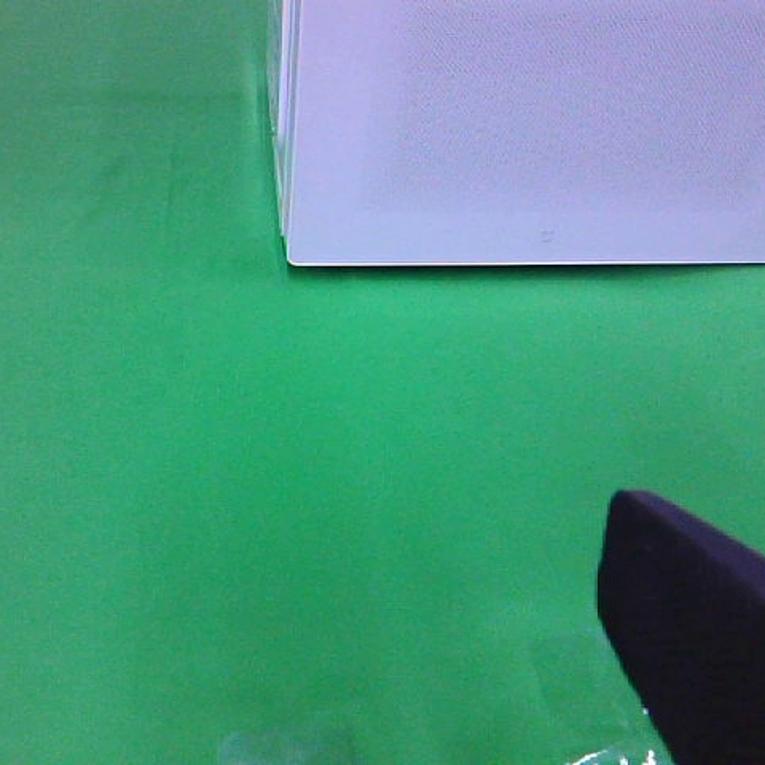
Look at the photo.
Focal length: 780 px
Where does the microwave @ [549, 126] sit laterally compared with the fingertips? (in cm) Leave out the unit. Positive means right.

15.9

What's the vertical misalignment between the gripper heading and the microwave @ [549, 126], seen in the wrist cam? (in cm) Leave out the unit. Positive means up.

2.9

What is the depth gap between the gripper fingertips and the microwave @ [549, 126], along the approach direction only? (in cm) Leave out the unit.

38.0

